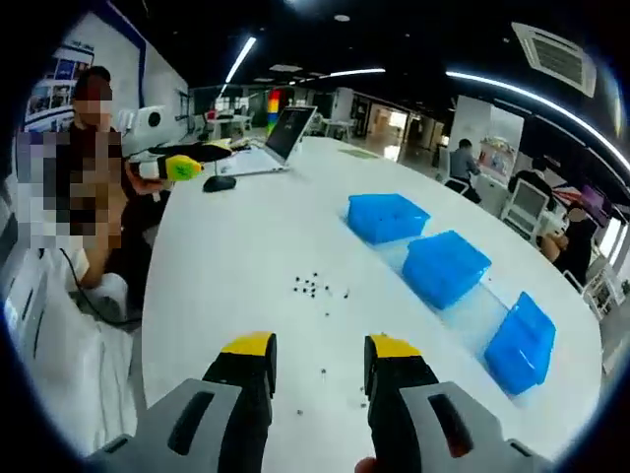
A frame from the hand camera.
Roughly how far is the laptop located at (276,146) from the point at (204,248) in the actual scene? A rough figure will do.
25 inches

Roughly how far is the white counter located at (226,256) from the point at (399,304) in the actual scene? A rough figure will do.
11 inches

Roughly how far is the point at (233,266) from the point at (241,105) in the actual scene? A rough figure will do.
227 inches

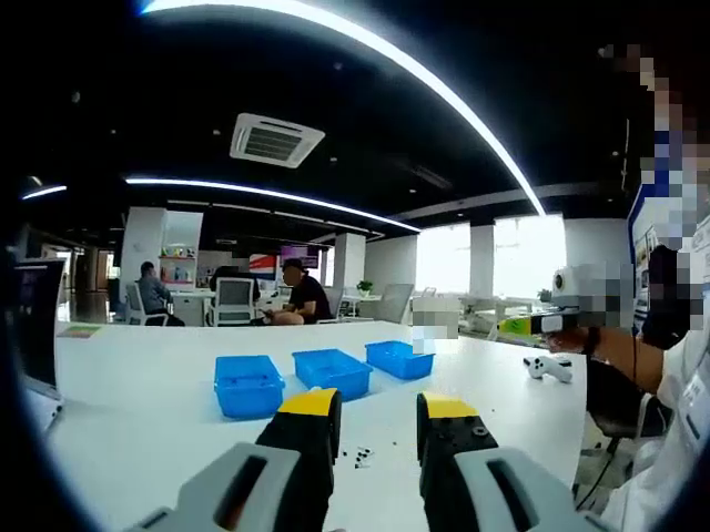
Roughly how far is the resistors located at (361,454) from the point at (556,388) in the actual scene? A rough figure will do.
19 inches

Roughly how far is the point at (391,231) from the point at (327,309) in the actual scene? A rough figure will do.
146 inches

Roughly how far is the point at (515,234) from the point at (492,216) in the actual scene? A rough figure will do.
26 inches

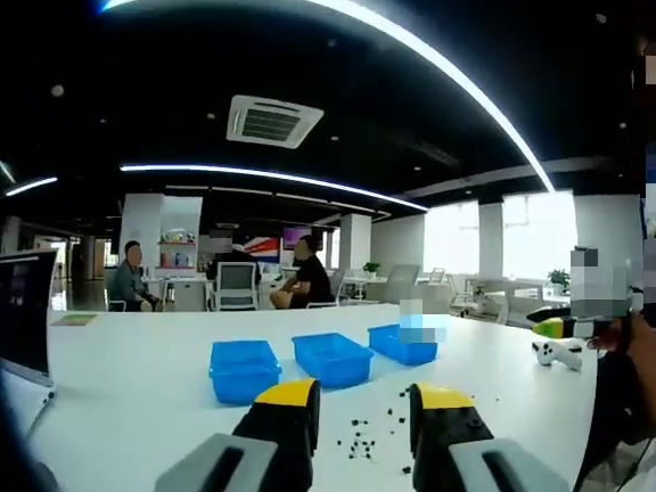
Roughly how far is the white game controller located at (558,352) from the point at (475,121) in the actual scene? A rough figure will do.
111 inches

Roughly how far is the point at (452,114) from the point at (257,345) in the actual scene? A rough figure will do.
113 inches

Roughly how far is the point at (524,193) from the point at (457,382) in the actual scene? A rough figure will do.
199 inches

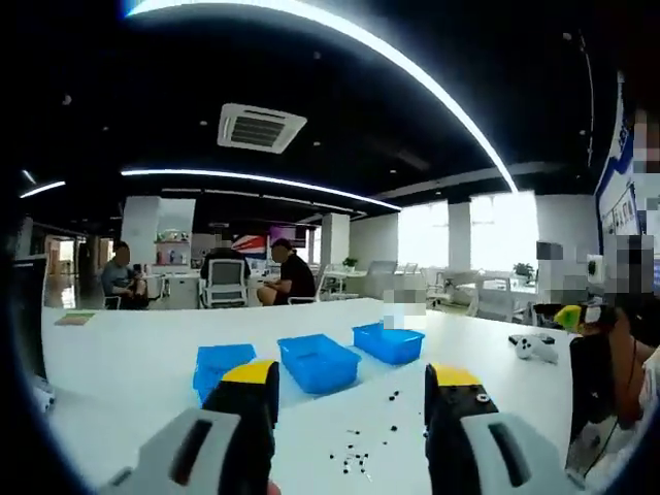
Roughly how far is the point at (245,109) from the point at (489,237) in the actual scene? A rough figure will do.
194 inches

Roughly how far is the point at (505,145) from the point at (454,273) in the actual scene? A rough figure will do.
118 inches

Roughly how far is the point at (383,332) from the point at (165,300) in the actual scene? A rough figure will do.
117 inches

